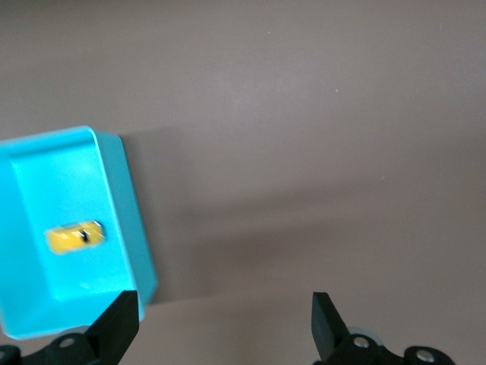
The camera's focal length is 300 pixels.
<question>Let me check the distance from the bin at pixel (125, 204) to the car at pixel (74, 239). Use m. Round it. Format: JSON</question>
<answer>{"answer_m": 0.14}</answer>
<question>width of the car at pixel (74, 239) (m)? Round it. Format: JSON</question>
<answer>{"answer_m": 0.05}</answer>
<question>how long is the car at pixel (74, 239) actually, not in the image
Use m. Round it. Format: JSON</question>
<answer>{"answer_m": 0.10}</answer>
